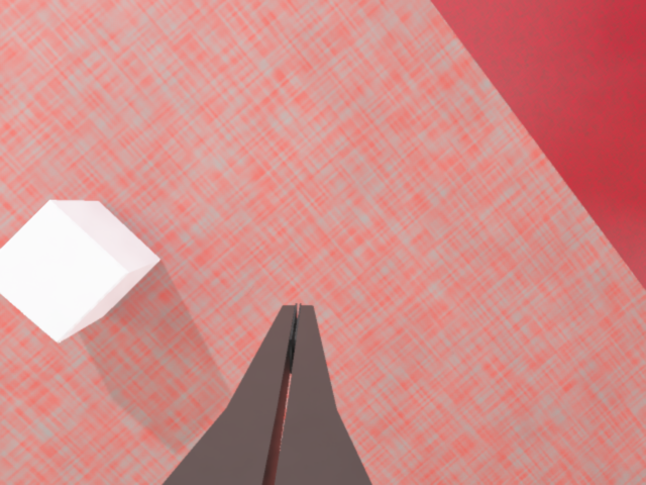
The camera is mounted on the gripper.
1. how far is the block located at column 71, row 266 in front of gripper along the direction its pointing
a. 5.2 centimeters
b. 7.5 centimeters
b
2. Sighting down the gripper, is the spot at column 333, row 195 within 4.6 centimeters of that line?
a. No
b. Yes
b
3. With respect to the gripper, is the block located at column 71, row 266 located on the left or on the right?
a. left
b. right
a
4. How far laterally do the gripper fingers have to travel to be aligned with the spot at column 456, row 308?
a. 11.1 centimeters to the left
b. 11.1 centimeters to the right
b
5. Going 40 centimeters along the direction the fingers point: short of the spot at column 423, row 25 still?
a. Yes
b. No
b
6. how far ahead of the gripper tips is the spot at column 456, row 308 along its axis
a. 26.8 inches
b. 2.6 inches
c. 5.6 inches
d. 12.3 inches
c
